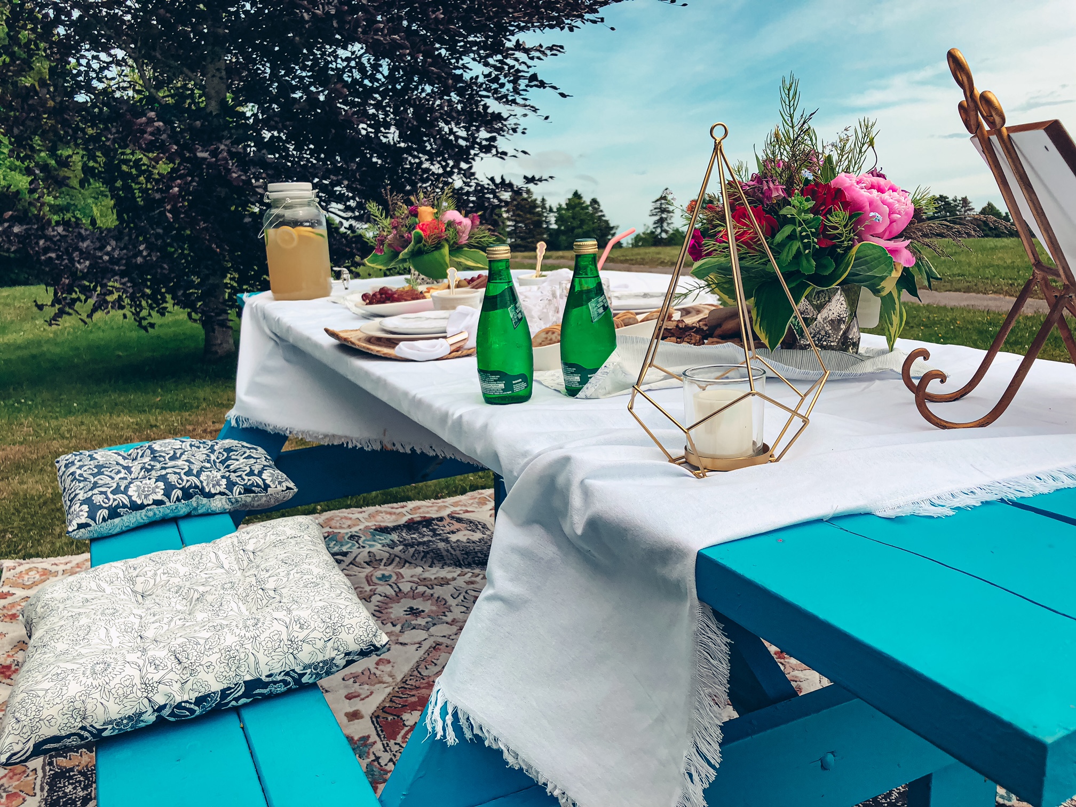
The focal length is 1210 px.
(1) Let me know the depth of the green glass bottle located at (585, 321).
1: 1.42 m 2: 2.30 m 3: 0.88 m
Solution: 1
(2) Check whether the second green glass bottle located at (504, 336) measures more than 0.038 m from side to side.
1: Yes 2: No
Solution: 1
(3) What does the second green glass bottle located at (504, 336) measure lengthwise?
1: 0.38 m 2: 0.18 m 3: 0.54 m 4: 0.26 m
Solution: 2
(4) will need to grip the green glass bottle located at (585, 321), how wide is it
1: 0.12 m 2: 0.03 m 3: 0.02 m 4: 0.06 m
Solution: 4
(5) Need the bigger of the green glass bottle located at (585, 321) and the blue floral cushion located at (166, 483).
1: the green glass bottle 2: the blue floral cushion
Solution: 2
(6) Which lies at the greater depth: the second green glass bottle located at (504, 336) or the blue floral cushion located at (166, 483)?
1: the second green glass bottle 2: the blue floral cushion
Solution: 2
(7) What's the z-distance of the second flower bouquet located at (815, 231) from the camera?
1: 1.38 m 2: 0.78 m
Solution: 1
(8) Do you know how wide the second flower bouquet located at (815, 231) is?
1: 0.28 m 2: 0.39 m
Solution: 1
